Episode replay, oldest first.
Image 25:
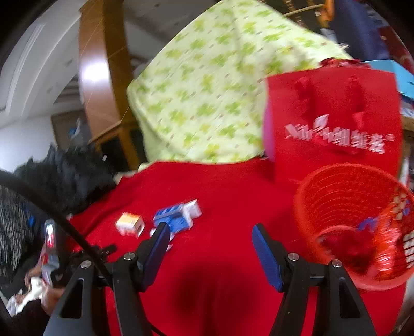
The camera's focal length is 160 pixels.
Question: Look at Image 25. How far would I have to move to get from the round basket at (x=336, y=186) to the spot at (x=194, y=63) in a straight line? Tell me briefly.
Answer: Estimated: 112 centimeters.

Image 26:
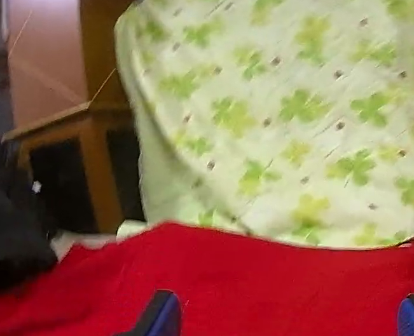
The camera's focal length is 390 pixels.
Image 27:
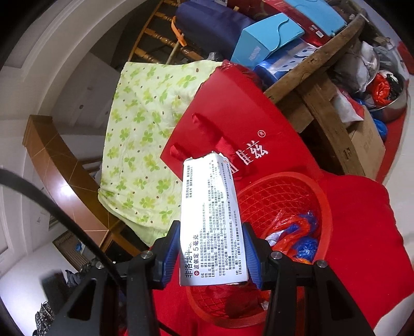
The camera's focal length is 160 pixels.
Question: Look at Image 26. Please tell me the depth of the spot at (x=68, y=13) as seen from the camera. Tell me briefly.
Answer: The spot at (x=68, y=13) sits about 113 centimeters away.

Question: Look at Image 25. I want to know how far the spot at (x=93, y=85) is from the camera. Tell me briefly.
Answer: 85 centimeters or so.

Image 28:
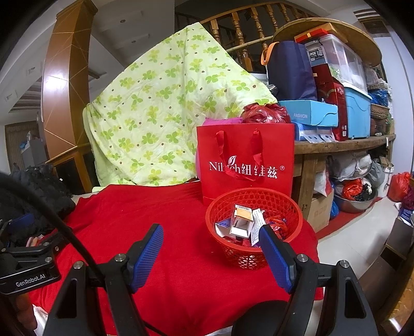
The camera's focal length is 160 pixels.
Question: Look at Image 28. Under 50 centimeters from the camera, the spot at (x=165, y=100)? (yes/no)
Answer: No.

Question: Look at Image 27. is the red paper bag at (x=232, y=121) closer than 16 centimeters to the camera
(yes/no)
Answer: No.

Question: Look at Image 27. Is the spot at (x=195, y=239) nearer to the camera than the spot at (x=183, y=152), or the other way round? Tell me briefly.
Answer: The spot at (x=195, y=239) is nearer the lens.

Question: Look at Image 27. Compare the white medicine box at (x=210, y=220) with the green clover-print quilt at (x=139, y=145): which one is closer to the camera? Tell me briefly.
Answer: The closer one is the white medicine box.

